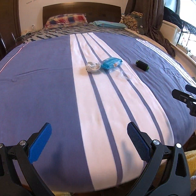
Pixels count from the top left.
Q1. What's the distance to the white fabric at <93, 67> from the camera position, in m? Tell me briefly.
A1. Depth: 0.260 m.

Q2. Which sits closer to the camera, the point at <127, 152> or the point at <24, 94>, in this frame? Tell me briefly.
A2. Closer: the point at <127, 152>

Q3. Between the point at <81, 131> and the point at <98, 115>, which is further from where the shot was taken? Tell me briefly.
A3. Probably the point at <98, 115>.

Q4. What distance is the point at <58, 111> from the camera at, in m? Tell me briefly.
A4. It's about 0.172 m away.

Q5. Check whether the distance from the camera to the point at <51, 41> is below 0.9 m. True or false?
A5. true

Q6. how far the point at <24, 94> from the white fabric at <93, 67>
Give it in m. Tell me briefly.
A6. Close to 0.209 m.

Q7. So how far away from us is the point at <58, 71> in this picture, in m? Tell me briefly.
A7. 0.257 m from the camera.

